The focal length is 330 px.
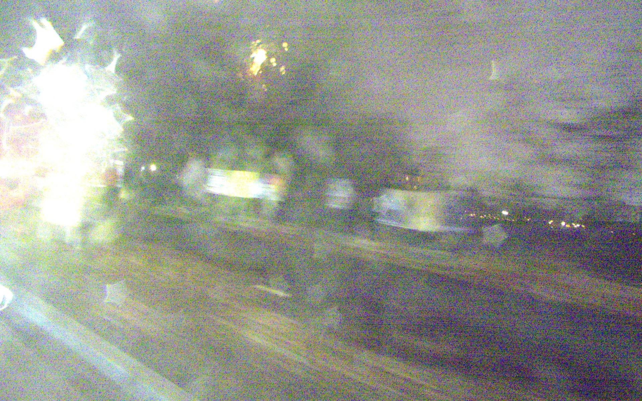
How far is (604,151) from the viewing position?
25.3 ft

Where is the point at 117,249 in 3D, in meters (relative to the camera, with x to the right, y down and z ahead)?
(-3.99, 0.75, 6.41)

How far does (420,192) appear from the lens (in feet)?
25.7

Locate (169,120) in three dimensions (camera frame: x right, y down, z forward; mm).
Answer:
(-5440, -3052, 11703)

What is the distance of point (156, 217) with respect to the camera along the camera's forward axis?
11.8m

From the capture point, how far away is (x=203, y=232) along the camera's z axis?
957 cm

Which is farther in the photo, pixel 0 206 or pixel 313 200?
pixel 0 206

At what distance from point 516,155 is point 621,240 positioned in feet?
8.79

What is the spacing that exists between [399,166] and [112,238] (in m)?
7.58

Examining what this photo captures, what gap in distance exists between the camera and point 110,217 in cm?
1070

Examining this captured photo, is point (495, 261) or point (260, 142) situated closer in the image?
point (495, 261)

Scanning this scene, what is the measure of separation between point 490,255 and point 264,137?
7.29 m

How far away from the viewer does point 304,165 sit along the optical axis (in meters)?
11.0

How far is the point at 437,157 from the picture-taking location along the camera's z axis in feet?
27.2

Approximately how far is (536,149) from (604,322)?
145 inches

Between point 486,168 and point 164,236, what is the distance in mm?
8274

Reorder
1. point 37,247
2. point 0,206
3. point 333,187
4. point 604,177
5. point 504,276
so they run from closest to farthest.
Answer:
1. point 333,187
2. point 37,247
3. point 504,276
4. point 604,177
5. point 0,206

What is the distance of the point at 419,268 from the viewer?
739 cm

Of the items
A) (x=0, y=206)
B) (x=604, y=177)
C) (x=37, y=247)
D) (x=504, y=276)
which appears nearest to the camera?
(x=37, y=247)

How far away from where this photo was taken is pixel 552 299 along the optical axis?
589cm

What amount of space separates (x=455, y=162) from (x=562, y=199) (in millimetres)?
2372

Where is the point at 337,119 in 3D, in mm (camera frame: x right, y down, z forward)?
(147, -827, 3162)

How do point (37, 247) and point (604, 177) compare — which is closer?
point (37, 247)
